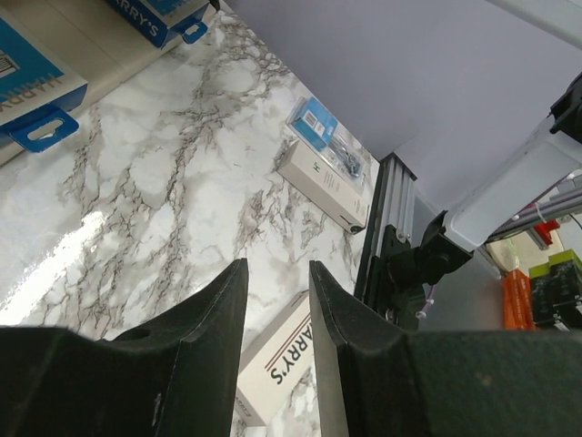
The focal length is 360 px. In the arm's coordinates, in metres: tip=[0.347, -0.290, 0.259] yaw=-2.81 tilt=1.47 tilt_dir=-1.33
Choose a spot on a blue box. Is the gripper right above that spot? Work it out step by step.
Blue box: pixel (160, 20)
Going straight down, the gripper lands at: (116, 359)
Offset right in the image ≈ -0.062 m (measured in the arm's xy plane; from this camera angle, the point appears right of the landing spot)
Offset up in the image ≈ 0.354 m
Image right, in the arm's axes = (cos(yaw), sin(yaw)) = (cos(-2.81), sin(-2.81)) = (-0.946, -0.326)
Image up, in the arm's axes = (-sin(yaw), cos(yaw)) = (0.326, -0.946)
Move = offset right × image right + offset up × image up = -0.062 × (-0.946, -0.326) + 0.354 × (0.326, -0.946) = (0.174, -0.315) m
Target = tip + move = (0.347, -0.290) + (0.174, -0.315) = (0.521, -0.605) m
Length of the move = √(0.174² + (-0.315)²) = 0.360 m
Lined up (within 0.02 m)? 0.360 ≥ 0.02, so no
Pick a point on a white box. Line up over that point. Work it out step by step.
White box: pixel (302, 167)
Going straight down, the gripper lands at: (116, 359)
Offset right in the image ≈ 0.183 m
Offset up in the image ≈ 0.287 m
Image right, in the arm's axes = (cos(yaw), sin(yaw)) = (cos(-2.81), sin(-2.81)) = (-0.946, -0.326)
Image up, in the arm's axes = (-sin(yaw), cos(yaw)) = (0.326, -0.946)
Move = offset right × image right + offset up × image up = 0.183 × (-0.946, -0.326) + 0.287 × (0.326, -0.946) = (-0.080, -0.331) m
Target = tip + move = (0.347, -0.290) + (-0.080, -0.331) = (0.267, -0.621) m
Length of the move = √((-0.080)² + (-0.331)²) = 0.341 m
Lined up before the move (within 0.02 m)? 0.341 ≥ 0.02, so no
